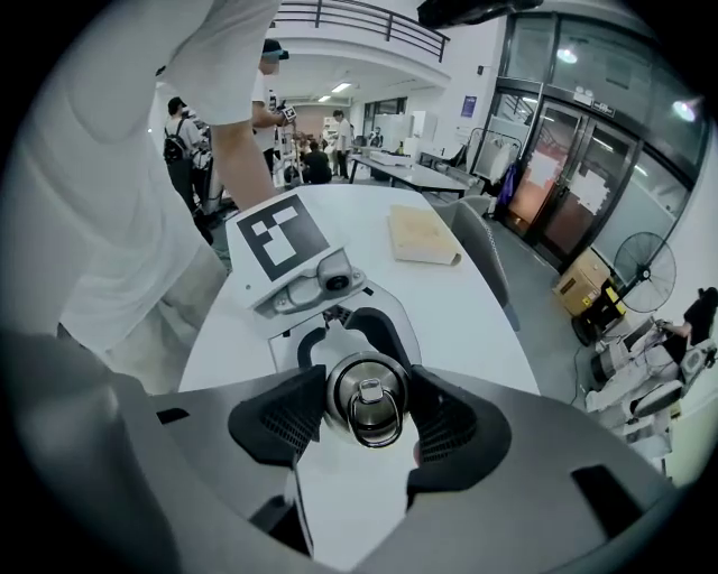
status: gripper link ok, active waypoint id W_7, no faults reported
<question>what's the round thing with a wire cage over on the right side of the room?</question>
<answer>a fan</answer>
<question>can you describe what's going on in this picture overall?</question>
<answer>a gripper with black fingers is holding a round metal object with a wire loop on top, over a white table in a busy indoor workspace. someone in a white shirt stands close by on the left, and more people are around in the background. there are glass doors, a fan and a cardboard box off to the right.</answer>
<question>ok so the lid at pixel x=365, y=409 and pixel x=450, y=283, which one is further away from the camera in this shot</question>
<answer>Pixel x=450, y=283</answer>
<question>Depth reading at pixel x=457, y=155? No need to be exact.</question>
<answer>296 centimeters</answer>
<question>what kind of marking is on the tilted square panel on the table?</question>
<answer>it has a black square with a blocky white pattern inside, like a fiducial marker.</answer>
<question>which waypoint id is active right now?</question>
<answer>W_7</answer>
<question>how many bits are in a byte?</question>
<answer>eight bits</answer>
